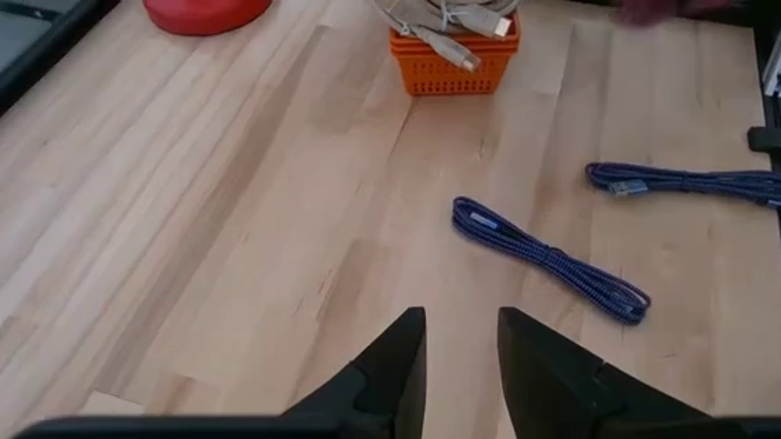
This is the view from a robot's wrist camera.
Point to the basket.
<452, 83>
